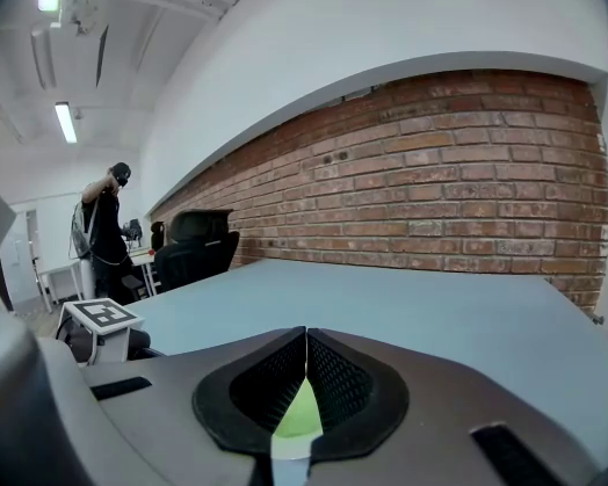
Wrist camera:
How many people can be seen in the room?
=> One person is visible.
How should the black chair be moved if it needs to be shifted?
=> Hold it firmly by the frame or backrest and move it slowly, keeping it clear of the tables and the person nearby.
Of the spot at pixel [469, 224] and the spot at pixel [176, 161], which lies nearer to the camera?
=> the spot at pixel [469, 224]
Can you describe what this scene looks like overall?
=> A gripper with dark, textured fingers is in front of a bare, light blue-grey surface beside a red brick wall. On the left, a person in dark clothes stands near a white table and a black chair in a white room with ceiling lights. A device with a black-and-white square marker on it sits at the left, near the gripper.
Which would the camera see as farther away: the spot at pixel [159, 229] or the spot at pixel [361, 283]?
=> the spot at pixel [159, 229]
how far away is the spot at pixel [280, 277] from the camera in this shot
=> 625 millimeters
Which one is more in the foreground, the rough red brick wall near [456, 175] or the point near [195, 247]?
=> the rough red brick wall
